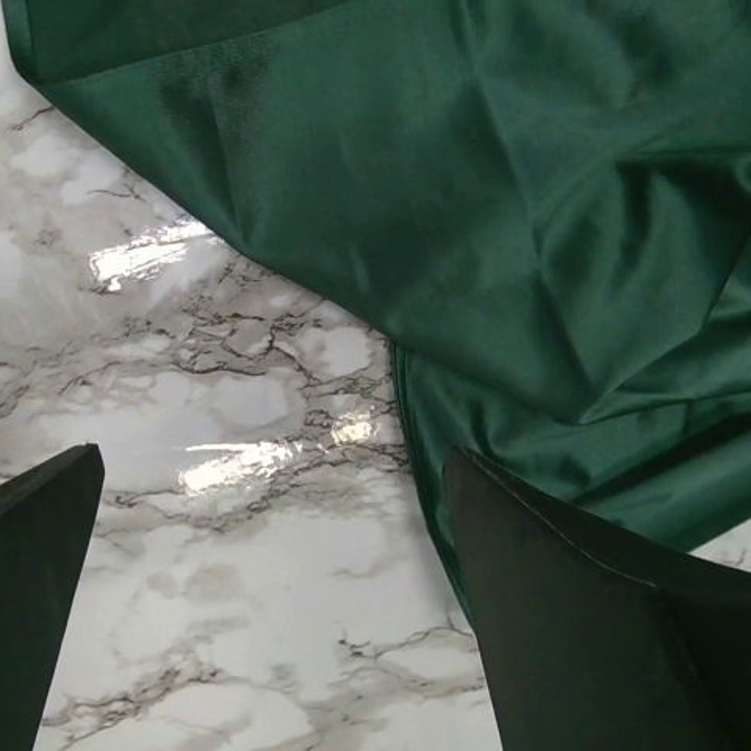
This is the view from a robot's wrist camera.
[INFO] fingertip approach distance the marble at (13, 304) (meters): 0.10
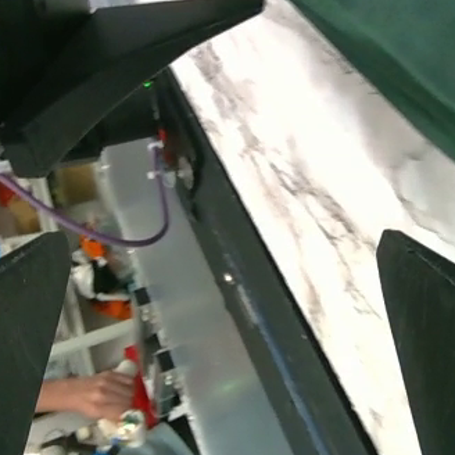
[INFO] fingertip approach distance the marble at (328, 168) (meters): 0.10
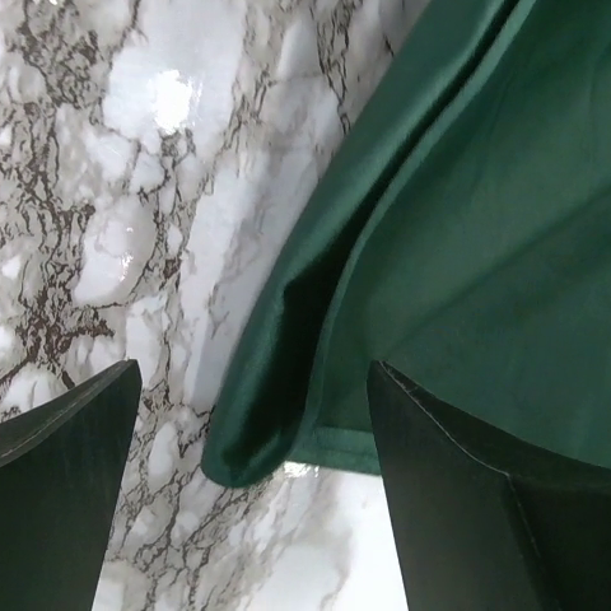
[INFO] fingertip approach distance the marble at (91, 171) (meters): 0.06
